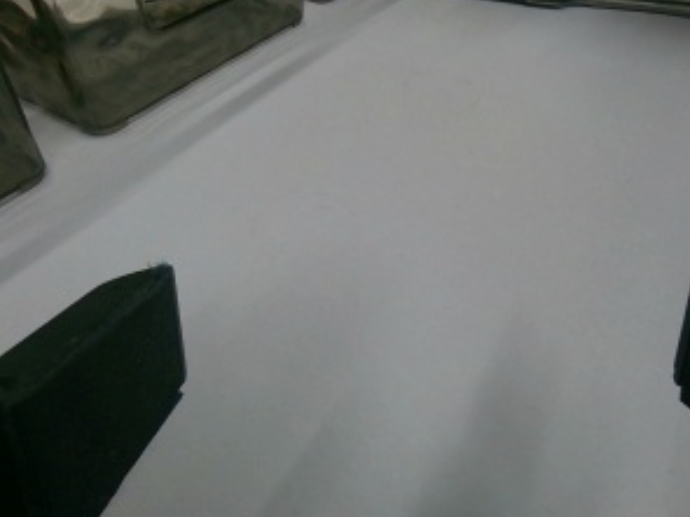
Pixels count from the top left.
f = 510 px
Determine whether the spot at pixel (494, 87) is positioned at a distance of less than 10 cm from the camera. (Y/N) N
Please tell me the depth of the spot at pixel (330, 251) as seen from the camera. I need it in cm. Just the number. 18.4
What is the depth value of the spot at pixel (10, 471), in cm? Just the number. 5.9
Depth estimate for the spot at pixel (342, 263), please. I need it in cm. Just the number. 18.1
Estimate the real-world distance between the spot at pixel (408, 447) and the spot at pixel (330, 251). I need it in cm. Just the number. 7.4
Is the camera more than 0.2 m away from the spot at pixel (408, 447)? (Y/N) N
